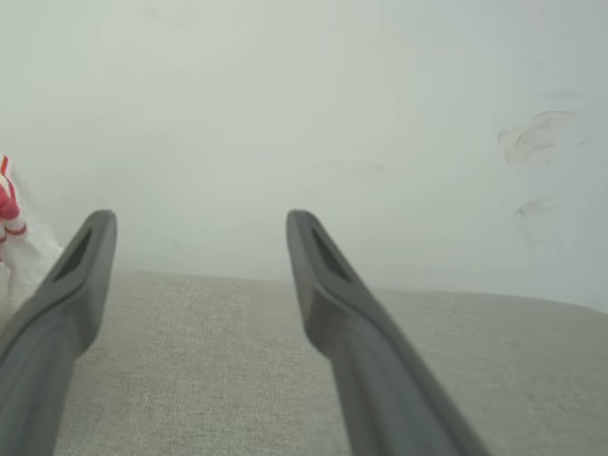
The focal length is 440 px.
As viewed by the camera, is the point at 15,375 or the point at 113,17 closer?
the point at 15,375

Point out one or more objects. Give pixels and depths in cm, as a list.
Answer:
- pale wall [253, 18]: 50.5 cm

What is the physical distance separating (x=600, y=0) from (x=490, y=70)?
131 mm

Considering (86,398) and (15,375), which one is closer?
(15,375)

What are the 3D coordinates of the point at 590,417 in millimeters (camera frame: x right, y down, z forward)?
(179, 120, 325)

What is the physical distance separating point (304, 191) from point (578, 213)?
1.138 feet

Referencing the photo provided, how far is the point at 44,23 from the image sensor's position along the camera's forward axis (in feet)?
1.57

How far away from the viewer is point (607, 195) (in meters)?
0.63

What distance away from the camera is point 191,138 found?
0.56m

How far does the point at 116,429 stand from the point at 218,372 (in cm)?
7.9

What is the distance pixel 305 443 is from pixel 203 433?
6.0cm

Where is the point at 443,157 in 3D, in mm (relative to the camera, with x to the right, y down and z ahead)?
(171, -91, 594)

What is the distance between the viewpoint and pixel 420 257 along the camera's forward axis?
25.57 inches

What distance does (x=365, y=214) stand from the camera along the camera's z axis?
2.027 feet

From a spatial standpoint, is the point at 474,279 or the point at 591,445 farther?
the point at 474,279

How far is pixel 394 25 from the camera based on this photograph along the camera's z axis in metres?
0.53

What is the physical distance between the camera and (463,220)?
630 mm

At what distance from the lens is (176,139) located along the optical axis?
21.79 inches
